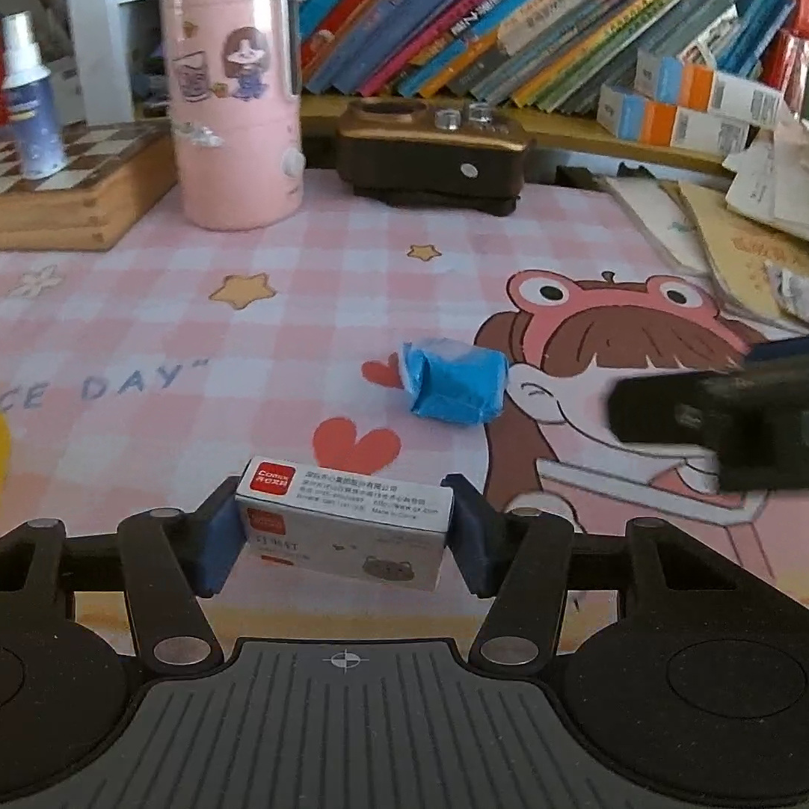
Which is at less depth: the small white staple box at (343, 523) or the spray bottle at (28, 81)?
small white staple box

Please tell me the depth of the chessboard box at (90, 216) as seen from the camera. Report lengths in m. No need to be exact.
0.32

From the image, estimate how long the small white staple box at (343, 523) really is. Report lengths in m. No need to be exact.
0.05

